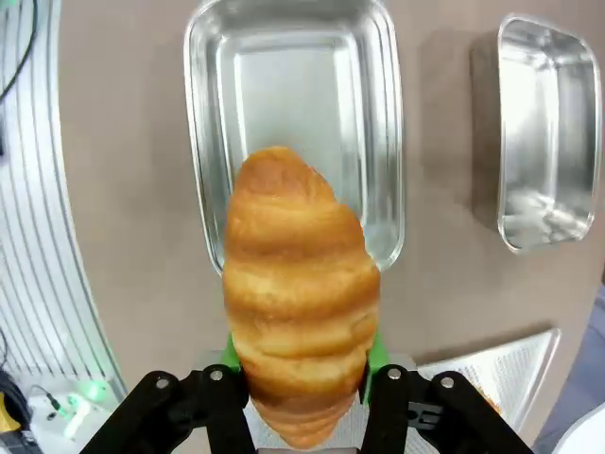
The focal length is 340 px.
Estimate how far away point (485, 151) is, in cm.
24.8
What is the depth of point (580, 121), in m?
0.231
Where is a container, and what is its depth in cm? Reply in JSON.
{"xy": [299, 75], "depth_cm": 23.3}
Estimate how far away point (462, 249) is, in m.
0.292
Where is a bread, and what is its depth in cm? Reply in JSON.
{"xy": [301, 279], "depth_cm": 9.2}
